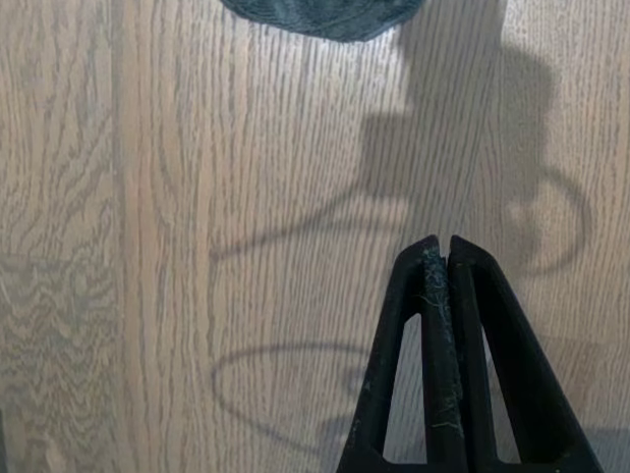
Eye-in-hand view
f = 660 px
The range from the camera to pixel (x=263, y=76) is 46.8cm.
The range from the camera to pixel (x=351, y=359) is 52.9cm.
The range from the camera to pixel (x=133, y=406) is 57.0cm.
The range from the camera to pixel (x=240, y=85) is 47.1cm.
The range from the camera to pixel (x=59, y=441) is 59.2cm.
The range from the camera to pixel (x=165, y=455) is 58.3cm.
